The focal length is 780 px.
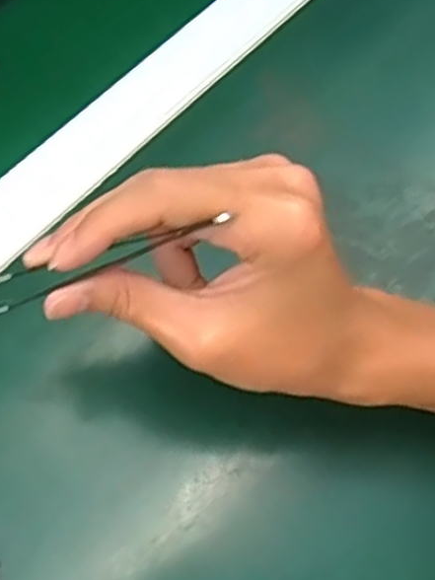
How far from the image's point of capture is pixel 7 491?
361 mm

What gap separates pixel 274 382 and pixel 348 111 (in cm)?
21.9

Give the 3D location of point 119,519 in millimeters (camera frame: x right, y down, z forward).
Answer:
(-45, 103, 360)

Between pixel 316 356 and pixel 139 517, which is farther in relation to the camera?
pixel 139 517

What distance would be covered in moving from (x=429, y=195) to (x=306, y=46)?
0.121 meters

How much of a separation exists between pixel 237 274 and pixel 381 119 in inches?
8.83

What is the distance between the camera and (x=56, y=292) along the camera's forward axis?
294 mm

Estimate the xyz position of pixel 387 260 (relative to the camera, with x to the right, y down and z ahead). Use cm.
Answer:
(9.0, -1.6, 42.1)

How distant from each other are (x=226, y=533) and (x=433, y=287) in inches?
6.54

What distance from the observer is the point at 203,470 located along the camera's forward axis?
0.371m

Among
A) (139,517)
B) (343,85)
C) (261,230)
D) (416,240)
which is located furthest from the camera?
(343,85)

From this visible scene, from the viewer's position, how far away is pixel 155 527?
35.8 centimetres

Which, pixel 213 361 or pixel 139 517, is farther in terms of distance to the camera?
pixel 139 517

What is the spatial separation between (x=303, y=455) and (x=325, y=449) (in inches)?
0.46

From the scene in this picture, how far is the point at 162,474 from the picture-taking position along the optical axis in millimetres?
368

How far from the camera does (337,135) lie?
45.6cm

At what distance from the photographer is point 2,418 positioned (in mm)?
368

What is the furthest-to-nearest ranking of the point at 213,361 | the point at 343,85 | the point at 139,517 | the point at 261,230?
the point at 343,85 → the point at 139,517 → the point at 213,361 → the point at 261,230

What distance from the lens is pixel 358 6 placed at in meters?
0.495

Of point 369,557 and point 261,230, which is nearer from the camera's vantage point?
point 261,230

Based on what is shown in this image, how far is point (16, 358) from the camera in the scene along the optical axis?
375mm

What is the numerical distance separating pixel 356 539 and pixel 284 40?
0.938 ft

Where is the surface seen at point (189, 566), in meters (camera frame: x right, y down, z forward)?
(-0.013, 0.121, 0.353)
